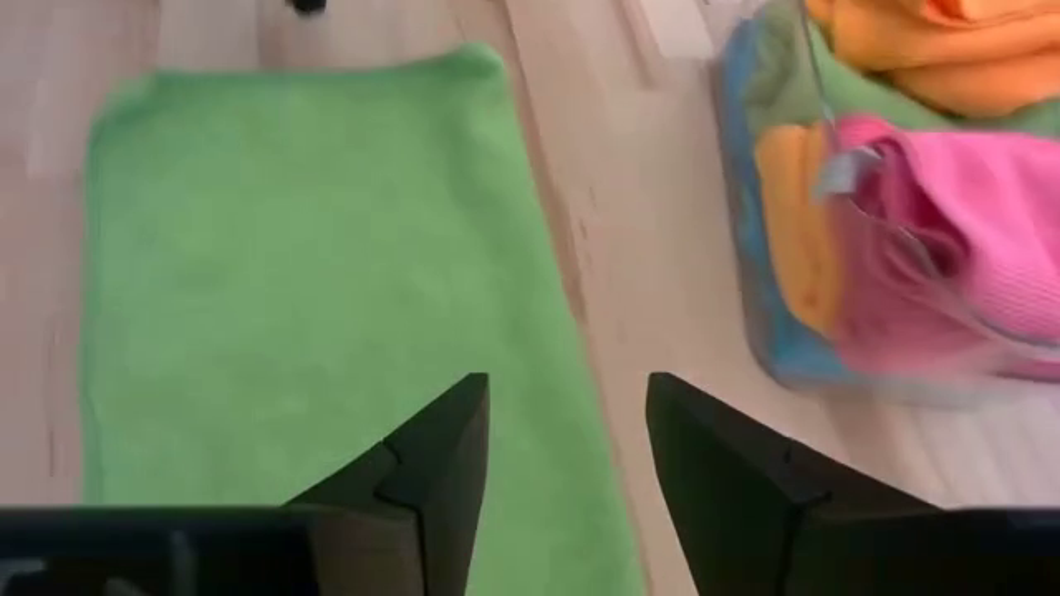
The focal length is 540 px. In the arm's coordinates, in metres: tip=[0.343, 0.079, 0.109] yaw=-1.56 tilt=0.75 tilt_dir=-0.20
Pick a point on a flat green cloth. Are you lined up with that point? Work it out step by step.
Flat green cloth: pixel (315, 264)
Going straight down, the gripper lands at: (494, 452)
Error right in the picture ~ -0.081 m
Error up in the picture ~ 0.079 m
Picture right, in the arm's axes = (cos(yaw), sin(yaw)) = (cos(-1.56), sin(-1.56)) = (0.011, -1.000)
Picture up, in the arm's axes = (-sin(yaw), cos(yaw)) = (1.000, 0.011)
Move = error right * picture right + error up * picture up = -0.081 * (0.011, -1.000) + 0.079 * (1.000, 0.011) = (0.078, 0.082) m
New position = tip + move = (0.343, 0.079) + (0.078, 0.082) = (0.421, 0.161) m
Length of the move = sqrt(0.078**2 + 0.082**2) = 0.113 m
Lined up (within 0.02 m)? 0.113 >= 0.02, so no
